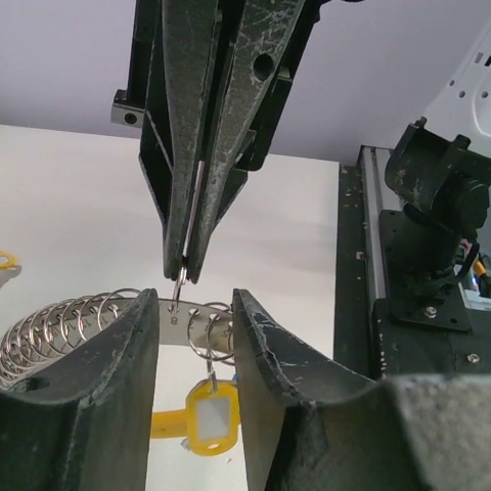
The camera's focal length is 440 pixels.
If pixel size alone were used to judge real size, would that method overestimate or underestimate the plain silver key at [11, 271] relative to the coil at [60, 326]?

underestimate

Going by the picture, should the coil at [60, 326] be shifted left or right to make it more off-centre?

left

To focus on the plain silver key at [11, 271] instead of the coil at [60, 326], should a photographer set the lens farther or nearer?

farther

